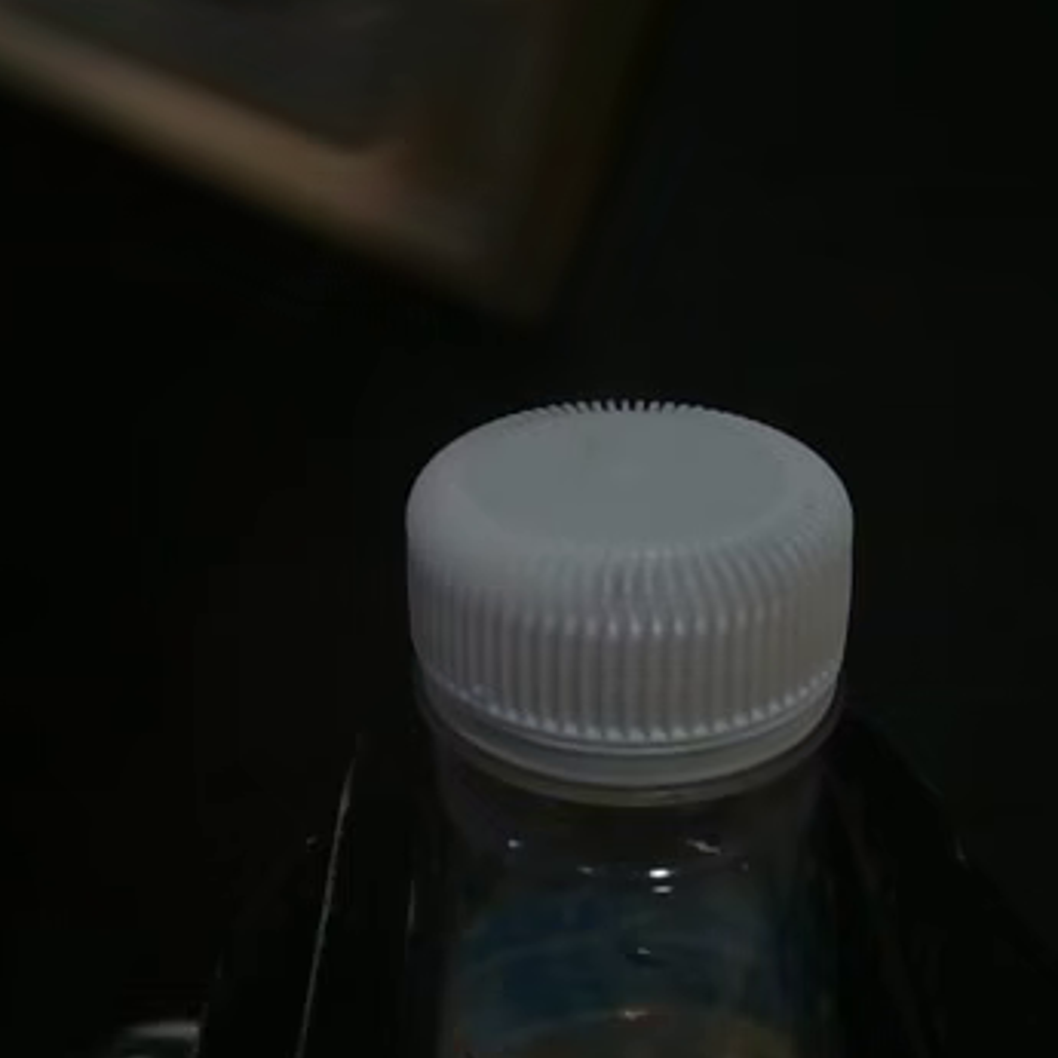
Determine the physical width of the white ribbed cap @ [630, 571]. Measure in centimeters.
3 cm.

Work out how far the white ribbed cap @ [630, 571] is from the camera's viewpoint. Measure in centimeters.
7 cm.

